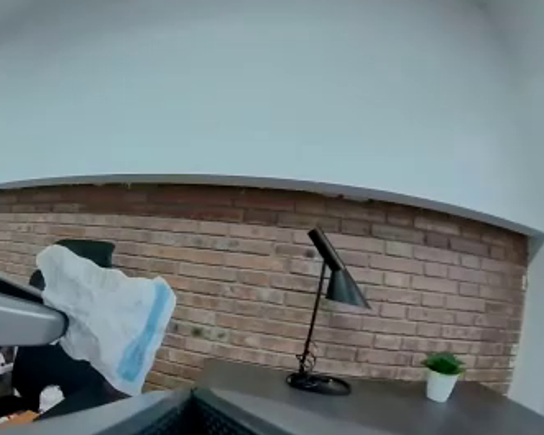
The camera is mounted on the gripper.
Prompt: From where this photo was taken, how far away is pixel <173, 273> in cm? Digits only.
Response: 91.9

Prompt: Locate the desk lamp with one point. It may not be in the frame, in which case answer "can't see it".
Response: <341, 286>

